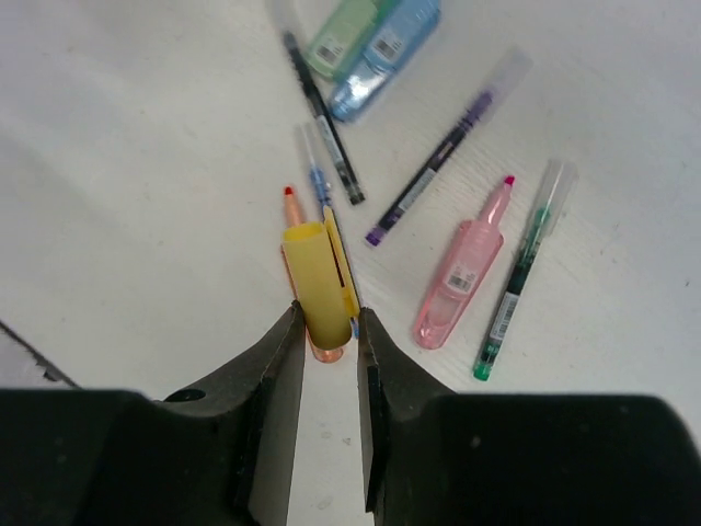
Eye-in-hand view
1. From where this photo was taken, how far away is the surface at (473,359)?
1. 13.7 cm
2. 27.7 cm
2
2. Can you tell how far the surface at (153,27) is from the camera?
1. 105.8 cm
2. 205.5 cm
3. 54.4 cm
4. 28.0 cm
4
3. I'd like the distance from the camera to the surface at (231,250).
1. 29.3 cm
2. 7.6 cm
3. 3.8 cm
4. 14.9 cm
1
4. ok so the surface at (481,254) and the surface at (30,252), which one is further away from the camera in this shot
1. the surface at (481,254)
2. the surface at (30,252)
2
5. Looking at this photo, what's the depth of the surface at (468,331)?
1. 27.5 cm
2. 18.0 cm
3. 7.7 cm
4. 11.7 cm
1
